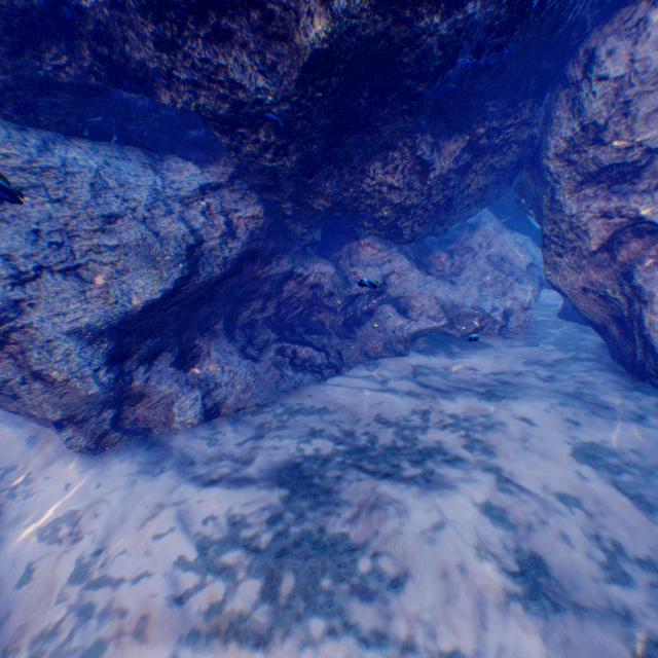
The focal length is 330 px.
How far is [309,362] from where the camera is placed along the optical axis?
5.54 m

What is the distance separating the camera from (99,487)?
12.3 feet

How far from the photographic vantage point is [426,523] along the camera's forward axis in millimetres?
2654

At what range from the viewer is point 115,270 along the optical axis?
378cm

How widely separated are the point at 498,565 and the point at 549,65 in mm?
5241

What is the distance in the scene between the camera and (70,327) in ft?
12.0

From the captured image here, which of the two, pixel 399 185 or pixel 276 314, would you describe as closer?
pixel 399 185

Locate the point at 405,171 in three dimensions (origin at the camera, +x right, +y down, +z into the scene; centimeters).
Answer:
(102, -211, 440)

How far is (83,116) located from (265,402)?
3.98 m

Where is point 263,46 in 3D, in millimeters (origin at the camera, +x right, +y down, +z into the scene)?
(-550, -2376, 2770)

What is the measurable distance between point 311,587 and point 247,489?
1145mm

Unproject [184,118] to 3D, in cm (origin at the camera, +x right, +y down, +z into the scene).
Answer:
(-191, -279, 436)

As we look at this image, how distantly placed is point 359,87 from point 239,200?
2.04m

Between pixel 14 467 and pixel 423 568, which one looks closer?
pixel 423 568

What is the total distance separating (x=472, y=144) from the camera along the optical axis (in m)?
4.56

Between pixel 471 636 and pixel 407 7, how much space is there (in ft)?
14.7

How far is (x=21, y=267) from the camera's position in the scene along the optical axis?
3424 millimetres

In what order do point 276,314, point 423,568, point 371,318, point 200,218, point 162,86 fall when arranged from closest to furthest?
point 423,568, point 162,86, point 200,218, point 276,314, point 371,318

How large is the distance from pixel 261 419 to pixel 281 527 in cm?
172

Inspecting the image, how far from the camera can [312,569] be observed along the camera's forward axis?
2434 millimetres

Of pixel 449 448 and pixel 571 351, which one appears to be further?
pixel 571 351

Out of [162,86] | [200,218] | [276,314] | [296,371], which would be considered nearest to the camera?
[162,86]

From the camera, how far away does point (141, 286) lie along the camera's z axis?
3850 millimetres
